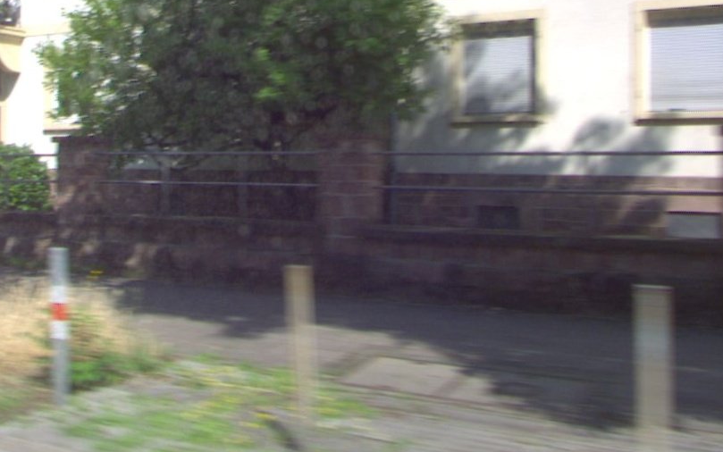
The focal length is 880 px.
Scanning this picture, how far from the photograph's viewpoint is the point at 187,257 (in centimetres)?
969

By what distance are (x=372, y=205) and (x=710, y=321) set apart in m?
3.11

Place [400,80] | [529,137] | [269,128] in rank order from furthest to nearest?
[269,128] > [529,137] > [400,80]

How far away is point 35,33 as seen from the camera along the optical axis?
18164 millimetres

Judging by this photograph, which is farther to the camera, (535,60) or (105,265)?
(535,60)

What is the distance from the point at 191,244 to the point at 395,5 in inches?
176

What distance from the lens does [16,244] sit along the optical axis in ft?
35.1

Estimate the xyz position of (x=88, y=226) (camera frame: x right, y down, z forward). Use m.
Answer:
(-3.30, 0.03, 10.32)

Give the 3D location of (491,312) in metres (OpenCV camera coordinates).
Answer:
(1.13, 0.73, 8.24)

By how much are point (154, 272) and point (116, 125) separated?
3.90 meters

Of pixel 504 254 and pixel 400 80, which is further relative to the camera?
pixel 400 80

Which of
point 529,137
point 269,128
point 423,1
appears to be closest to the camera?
point 423,1

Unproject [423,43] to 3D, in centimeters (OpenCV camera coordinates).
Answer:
(85, -250, 1262)

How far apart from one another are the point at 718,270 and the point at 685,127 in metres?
6.21

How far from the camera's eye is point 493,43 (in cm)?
1453

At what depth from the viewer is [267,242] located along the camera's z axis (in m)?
9.36

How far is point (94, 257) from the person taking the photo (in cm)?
1018

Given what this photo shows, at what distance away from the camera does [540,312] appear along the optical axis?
820 centimetres

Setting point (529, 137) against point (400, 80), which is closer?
point (400, 80)

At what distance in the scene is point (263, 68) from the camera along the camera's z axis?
11284mm

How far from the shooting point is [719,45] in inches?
525

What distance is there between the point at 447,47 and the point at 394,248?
6.64 metres

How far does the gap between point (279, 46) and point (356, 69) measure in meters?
1.32
